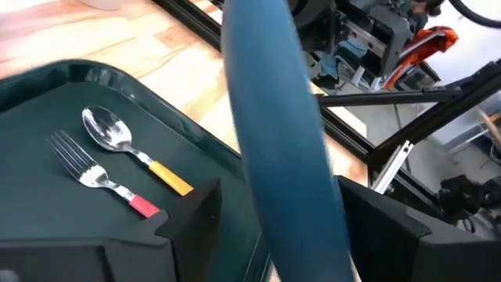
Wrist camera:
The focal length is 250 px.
Best lateral move for the gripper to line up with the fork seen at 89,173: left.
In the image, the sideways direction away from the spoon seen at 108,130 for the gripper is right.
The gripper backs away from the tray seen at 52,210 by moving to the right.
The vertical direction in the picture that takes the spoon seen at 108,130 to the fork seen at 89,173 is down.
The vertical direction in the image that takes the gripper toward the tray seen at 52,210 is down.
